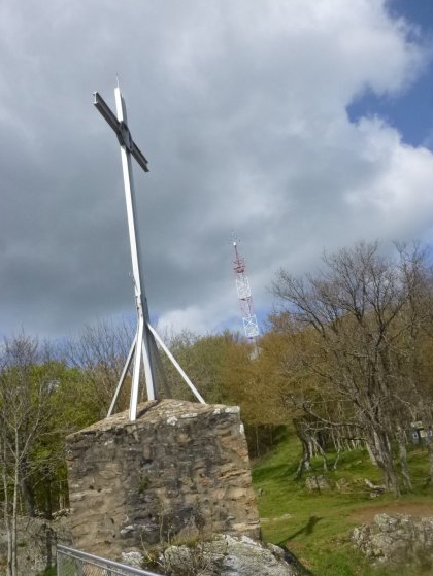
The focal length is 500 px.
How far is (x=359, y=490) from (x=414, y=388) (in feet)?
15.4

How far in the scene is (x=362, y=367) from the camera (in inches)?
701

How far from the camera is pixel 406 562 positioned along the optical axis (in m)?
9.58

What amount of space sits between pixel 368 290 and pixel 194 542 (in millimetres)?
13689

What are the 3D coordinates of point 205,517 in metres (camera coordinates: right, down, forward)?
(-0.16, 3.36, 7.29)

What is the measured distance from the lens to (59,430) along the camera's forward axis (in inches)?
634

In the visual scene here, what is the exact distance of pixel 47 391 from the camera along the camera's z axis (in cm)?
1866

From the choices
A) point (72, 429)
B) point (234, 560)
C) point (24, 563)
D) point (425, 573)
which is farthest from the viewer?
point (72, 429)

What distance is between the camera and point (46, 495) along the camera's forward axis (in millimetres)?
23430

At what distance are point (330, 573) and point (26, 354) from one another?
1094cm

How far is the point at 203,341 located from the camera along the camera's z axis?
108 ft

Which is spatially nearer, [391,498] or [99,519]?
[99,519]

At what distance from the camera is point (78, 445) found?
7703 millimetres

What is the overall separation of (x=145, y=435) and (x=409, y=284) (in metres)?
14.3

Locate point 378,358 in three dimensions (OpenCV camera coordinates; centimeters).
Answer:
(587, 254, 1786)

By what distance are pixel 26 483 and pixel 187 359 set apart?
10379mm

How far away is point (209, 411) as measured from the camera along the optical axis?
7770 millimetres

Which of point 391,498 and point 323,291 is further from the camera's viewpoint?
point 323,291

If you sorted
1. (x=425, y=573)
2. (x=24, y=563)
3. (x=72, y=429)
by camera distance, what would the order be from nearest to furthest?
(x=425, y=573) → (x=24, y=563) → (x=72, y=429)

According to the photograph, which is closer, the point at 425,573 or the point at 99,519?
the point at 99,519

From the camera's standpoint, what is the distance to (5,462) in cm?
1255

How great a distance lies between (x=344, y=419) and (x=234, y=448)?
16977 mm

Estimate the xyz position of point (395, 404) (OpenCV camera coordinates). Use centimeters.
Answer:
(697, 454, 1926)
